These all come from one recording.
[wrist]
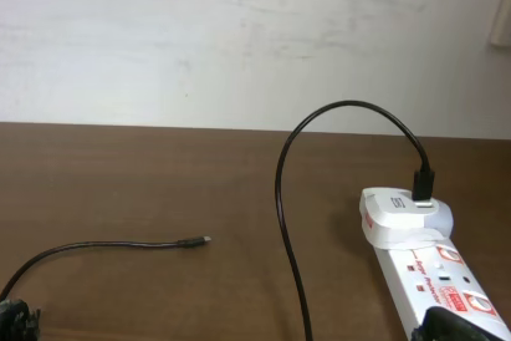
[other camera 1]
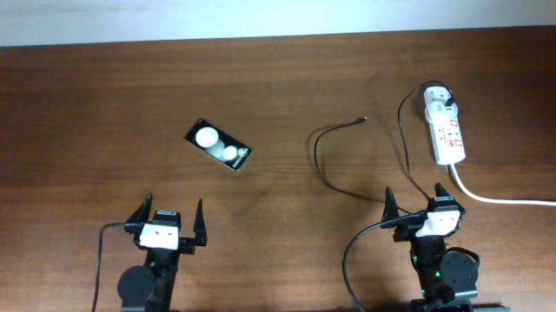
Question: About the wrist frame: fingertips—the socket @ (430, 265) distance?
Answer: The gap is 0.283 m.

